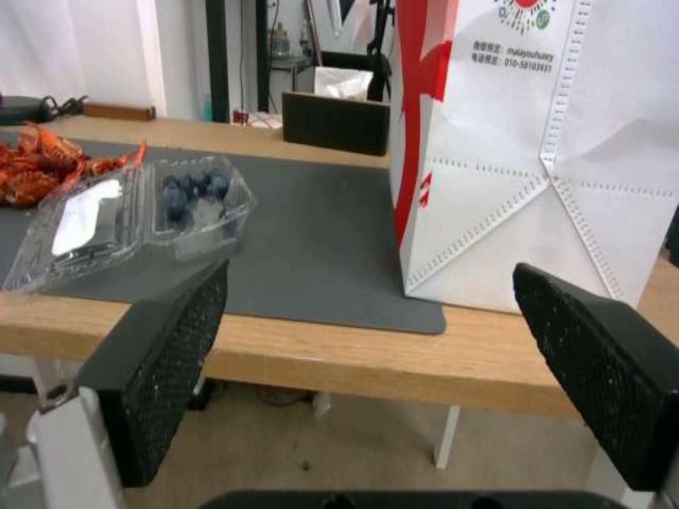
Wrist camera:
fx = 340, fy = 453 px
The takeout bag @ (538,149) sits 254 mm from the camera.
The spot at (298,159) sits 646 mm from the camera.
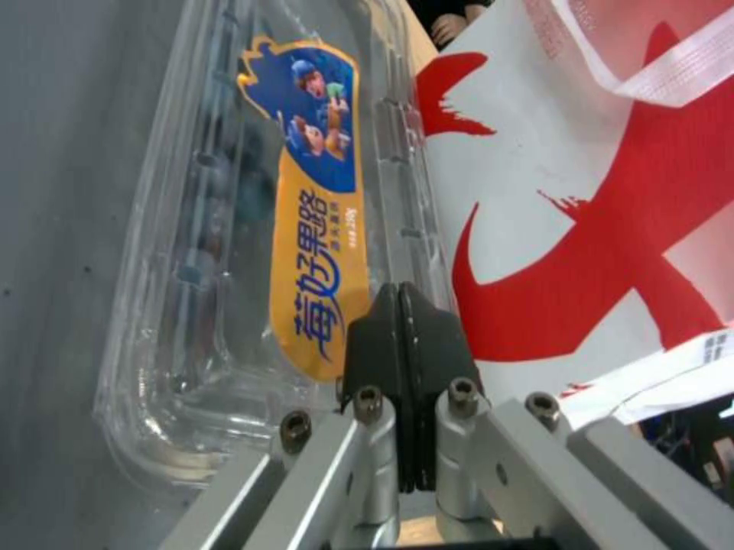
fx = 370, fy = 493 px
The spot at (69,289) sits 107 mm from the camera.
The spot at (147,67) sits 156 mm from the camera.
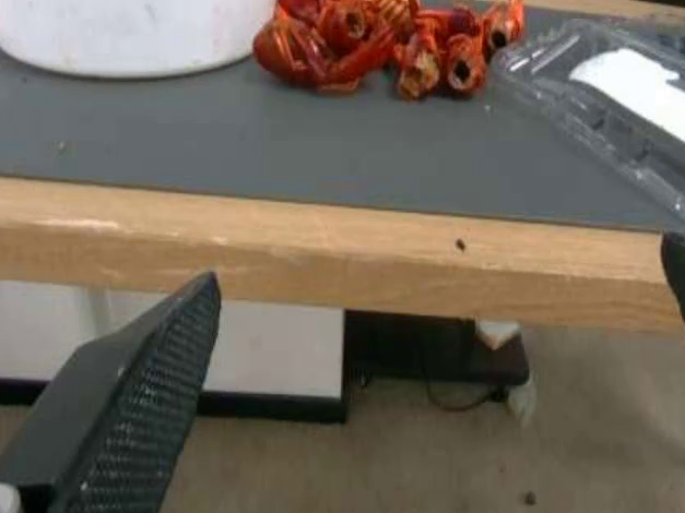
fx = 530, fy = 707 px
The lid @ (671,112) sits 278 mm from the camera.
The spot at (102,201) sits 235 mm from the camera.
